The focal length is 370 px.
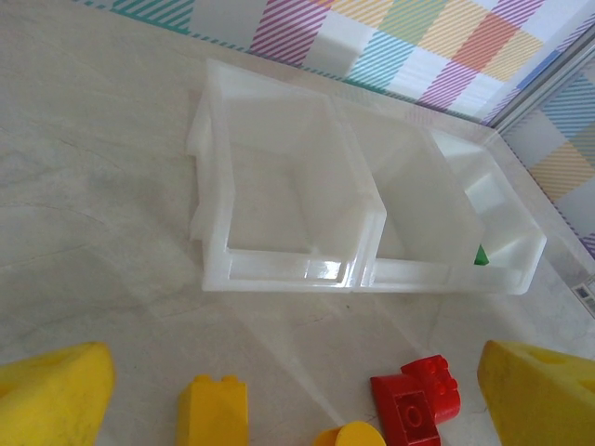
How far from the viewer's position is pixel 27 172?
9.95 inches

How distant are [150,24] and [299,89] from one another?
8.90 inches

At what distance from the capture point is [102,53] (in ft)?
1.175

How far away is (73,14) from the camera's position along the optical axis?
0.372 meters

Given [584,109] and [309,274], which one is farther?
[584,109]

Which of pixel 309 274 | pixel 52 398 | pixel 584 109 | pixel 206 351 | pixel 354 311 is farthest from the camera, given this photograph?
pixel 584 109

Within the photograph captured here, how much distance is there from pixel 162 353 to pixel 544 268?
53.0 cm

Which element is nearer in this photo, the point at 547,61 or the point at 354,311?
the point at 354,311

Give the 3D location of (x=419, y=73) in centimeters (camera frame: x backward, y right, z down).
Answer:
(-64.2, 22.6, -26.6)

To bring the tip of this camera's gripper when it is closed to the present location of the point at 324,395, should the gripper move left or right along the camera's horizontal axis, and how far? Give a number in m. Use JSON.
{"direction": "right", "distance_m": 0.023}

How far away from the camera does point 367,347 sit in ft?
0.981

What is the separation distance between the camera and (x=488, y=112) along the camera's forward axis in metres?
0.790

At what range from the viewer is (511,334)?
396mm

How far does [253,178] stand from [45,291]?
0.193 metres

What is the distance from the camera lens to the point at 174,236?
0.277 metres

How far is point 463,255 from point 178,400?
268mm

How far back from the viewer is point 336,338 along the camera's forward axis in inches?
11.44

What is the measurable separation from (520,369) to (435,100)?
0.727m

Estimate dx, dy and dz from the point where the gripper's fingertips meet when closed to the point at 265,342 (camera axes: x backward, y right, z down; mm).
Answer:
(-168, -20, 50)

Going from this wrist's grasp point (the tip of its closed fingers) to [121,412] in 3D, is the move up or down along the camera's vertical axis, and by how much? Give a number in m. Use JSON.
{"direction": "down", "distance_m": 0.068}

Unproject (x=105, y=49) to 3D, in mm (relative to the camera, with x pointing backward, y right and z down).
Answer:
(-363, -187, -175)

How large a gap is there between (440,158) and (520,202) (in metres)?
0.120

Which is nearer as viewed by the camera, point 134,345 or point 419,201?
point 134,345

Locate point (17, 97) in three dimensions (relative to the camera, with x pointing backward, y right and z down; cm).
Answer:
(-28.4, -21.6, -10.0)

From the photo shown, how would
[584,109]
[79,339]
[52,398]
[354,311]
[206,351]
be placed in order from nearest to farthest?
[52,398]
[79,339]
[206,351]
[354,311]
[584,109]

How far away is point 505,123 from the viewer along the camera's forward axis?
793 mm

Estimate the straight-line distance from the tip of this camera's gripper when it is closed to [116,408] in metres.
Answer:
0.158
